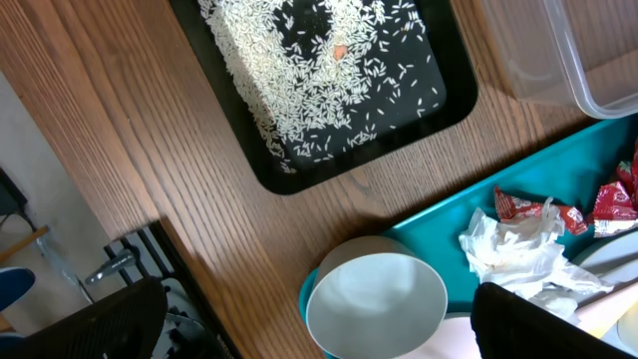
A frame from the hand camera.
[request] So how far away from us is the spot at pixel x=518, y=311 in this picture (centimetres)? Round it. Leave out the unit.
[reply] 8
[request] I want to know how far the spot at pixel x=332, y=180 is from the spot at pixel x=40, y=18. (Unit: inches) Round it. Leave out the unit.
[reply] 12
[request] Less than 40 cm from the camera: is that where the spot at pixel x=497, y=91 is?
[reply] yes
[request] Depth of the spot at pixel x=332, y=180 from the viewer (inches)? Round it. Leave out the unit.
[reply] 12
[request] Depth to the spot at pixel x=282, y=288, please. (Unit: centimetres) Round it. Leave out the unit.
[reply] 34
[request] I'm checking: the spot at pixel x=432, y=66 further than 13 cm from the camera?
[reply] yes
